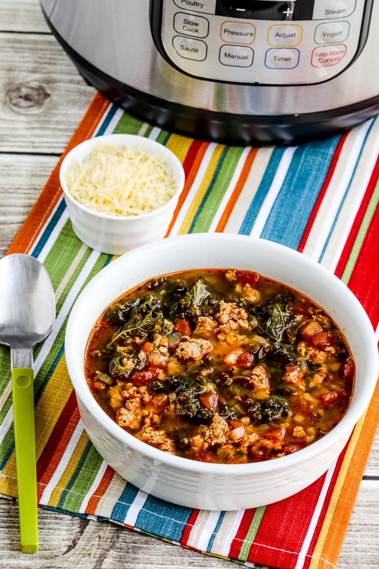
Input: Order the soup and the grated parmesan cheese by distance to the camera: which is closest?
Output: The soup
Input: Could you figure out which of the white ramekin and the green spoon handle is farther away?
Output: The white ramekin
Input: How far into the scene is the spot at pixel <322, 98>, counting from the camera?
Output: 0.662 m
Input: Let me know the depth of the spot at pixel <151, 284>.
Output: 0.587 m
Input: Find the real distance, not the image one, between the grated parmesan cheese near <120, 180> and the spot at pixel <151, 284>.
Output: 0.090 m
